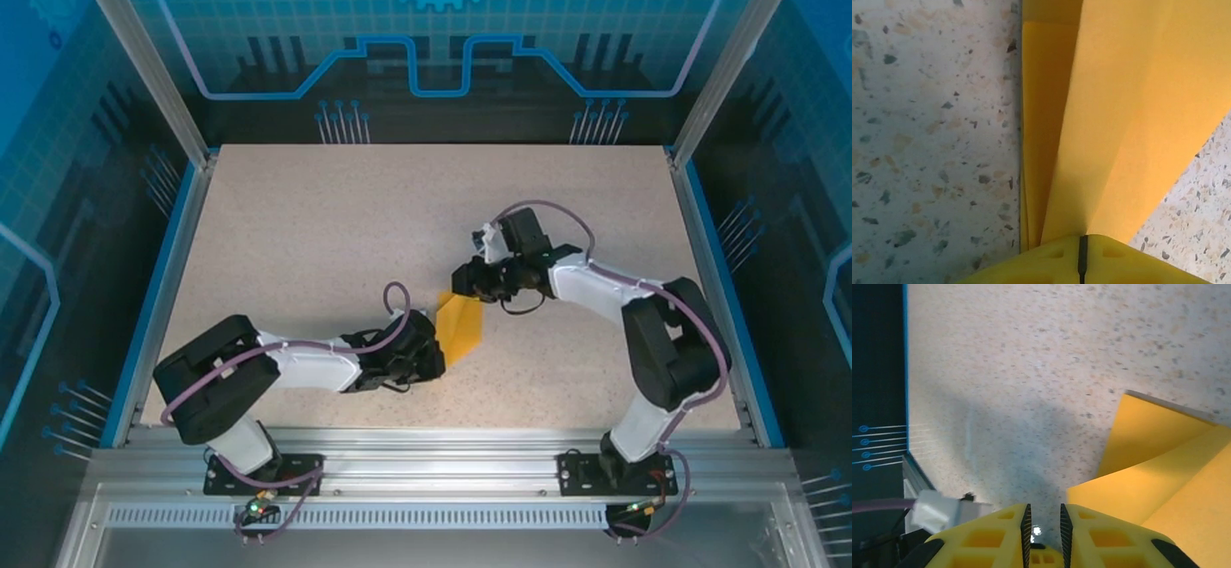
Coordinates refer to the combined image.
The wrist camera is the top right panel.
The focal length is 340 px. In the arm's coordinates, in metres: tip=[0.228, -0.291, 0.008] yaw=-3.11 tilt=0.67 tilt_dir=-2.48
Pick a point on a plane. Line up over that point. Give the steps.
Plane: at (1138, 78)
Going straight down, the gripper lands at: (1078, 249)
Gap right in the image ≈ 0.021 m
Gap up in the image ≈ 0.048 m
Image right, in the arm's axes = (cos(yaw), sin(yaw)) = (cos(-3.11), sin(-3.11)) = (-1.000, -0.032)
Image up, in the arm's axes = (-sin(yaw), cos(yaw)) = (0.032, -1.000)
Move = gap right * image right + gap up * image up = 0.021 * (-1.000, -0.032) + 0.048 * (0.032, -1.000) = (-0.019, -0.049) m
New position = tip + move = (0.228, -0.291) + (-0.019, -0.049) = (0.209, -0.340) m
Length of the move = sqrt((-0.019)^2 + (-0.049)^2) = 0.053 m
Lined up to begin with (within 0.02 m)? 0.053 >= 0.02, so no
